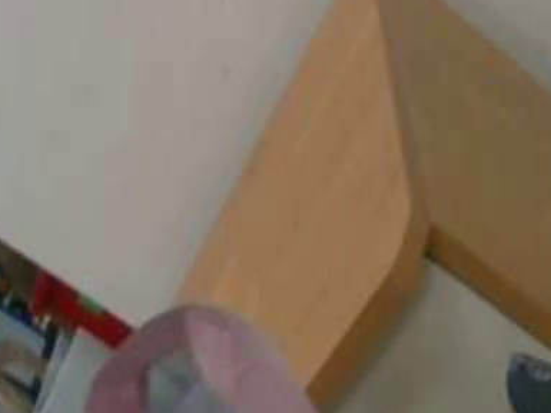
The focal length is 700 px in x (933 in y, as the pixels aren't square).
Question: Which has the larger depth value, the point at (421, 199) or the point at (62, 185)?
(1) the point at (62, 185)
(2) the point at (421, 199)
Answer: (1)

Question: Which has the larger depth value, the point at (302, 163) or the point at (3, 16)?
(1) the point at (3, 16)
(2) the point at (302, 163)
Answer: (1)

Question: Which has the larger depth value, the point at (455, 335) or the point at (32, 26)?
(1) the point at (32, 26)
(2) the point at (455, 335)
Answer: (1)

Question: Can you measure the point at (421, 199) to the point at (62, 185)?
(1) 85 cm
(2) 50 cm
(3) 146 cm
Answer: (2)

Question: In this picture, how far from the camera is the point at (544, 240)?
(1) 21 cm
(2) 43 cm
Answer: (2)

